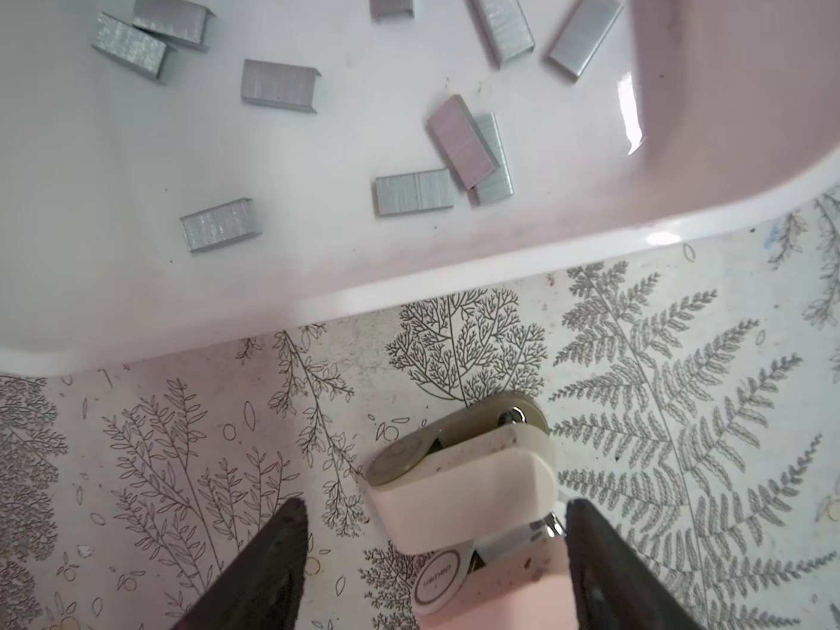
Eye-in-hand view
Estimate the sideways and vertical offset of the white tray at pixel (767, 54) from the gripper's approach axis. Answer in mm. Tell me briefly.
Move the gripper 89 millimeters right and 93 millimeters up.
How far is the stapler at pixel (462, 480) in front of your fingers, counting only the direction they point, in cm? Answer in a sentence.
The stapler at pixel (462, 480) lies ahead of the gripper tips, along the gripper axis, by 2.3 centimeters.
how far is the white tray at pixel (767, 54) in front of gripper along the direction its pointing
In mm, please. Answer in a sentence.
Counting only the direction the gripper points, the white tray at pixel (767, 54) is ahead of the jaw tips by 59 millimeters.
